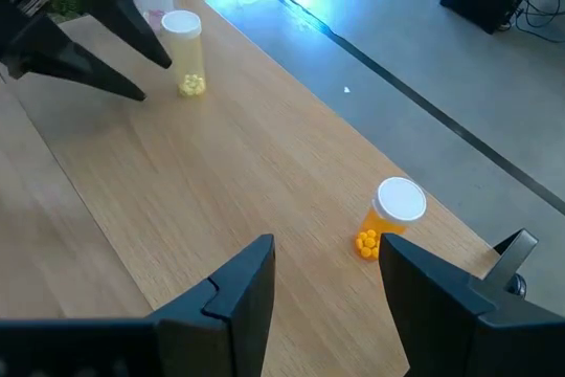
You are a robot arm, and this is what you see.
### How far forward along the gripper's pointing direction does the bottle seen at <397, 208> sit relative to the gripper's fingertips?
Looks like 61 millimetres.

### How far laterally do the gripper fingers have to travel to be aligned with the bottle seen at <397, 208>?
Looks like 37 millimetres right.

